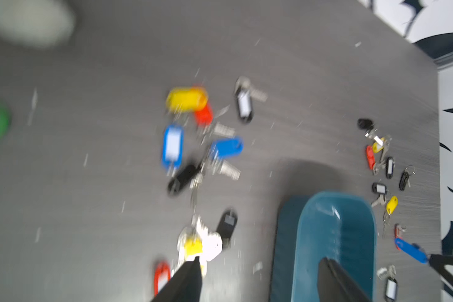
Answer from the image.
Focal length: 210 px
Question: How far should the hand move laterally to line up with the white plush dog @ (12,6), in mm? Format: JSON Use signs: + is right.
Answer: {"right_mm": -197}

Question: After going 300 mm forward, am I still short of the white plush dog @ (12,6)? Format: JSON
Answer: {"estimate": false}

